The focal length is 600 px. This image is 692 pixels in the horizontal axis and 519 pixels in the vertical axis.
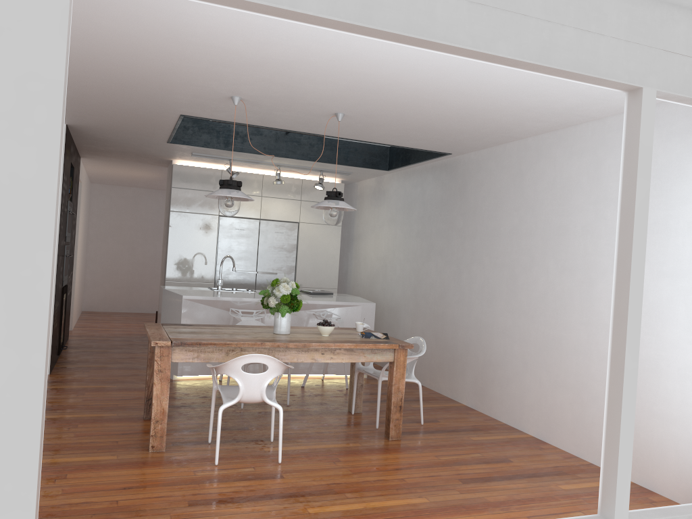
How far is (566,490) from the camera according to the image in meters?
3.72

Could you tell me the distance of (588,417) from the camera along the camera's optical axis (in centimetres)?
435

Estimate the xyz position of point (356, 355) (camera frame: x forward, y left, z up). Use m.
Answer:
(4.43, -0.08, -0.71)

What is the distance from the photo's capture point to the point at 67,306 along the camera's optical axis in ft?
25.0

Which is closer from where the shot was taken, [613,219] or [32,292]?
[32,292]

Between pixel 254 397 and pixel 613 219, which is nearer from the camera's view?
pixel 254 397

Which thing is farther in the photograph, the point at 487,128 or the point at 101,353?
the point at 101,353

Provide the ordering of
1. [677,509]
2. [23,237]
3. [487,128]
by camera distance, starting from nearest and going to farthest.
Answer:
[23,237] → [677,509] → [487,128]

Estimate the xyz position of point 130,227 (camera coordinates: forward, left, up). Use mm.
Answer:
(11980, 4316, 642)

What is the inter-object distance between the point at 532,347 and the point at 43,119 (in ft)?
13.5

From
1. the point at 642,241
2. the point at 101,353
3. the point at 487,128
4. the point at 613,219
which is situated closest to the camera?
the point at 642,241

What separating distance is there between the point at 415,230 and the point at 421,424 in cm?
269

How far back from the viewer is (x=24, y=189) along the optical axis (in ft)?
6.35

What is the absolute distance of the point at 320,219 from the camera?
8567mm

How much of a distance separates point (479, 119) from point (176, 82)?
2.29 m

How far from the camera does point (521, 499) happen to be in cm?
353

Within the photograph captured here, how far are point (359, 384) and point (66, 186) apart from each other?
3795mm

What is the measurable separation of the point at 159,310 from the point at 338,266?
2839 mm

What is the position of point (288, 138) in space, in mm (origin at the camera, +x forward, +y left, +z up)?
(7106, 685, 1430)

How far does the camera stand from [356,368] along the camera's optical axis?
519cm

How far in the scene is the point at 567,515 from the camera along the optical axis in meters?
3.33

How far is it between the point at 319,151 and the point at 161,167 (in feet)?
9.30

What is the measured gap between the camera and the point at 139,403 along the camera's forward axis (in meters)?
5.13
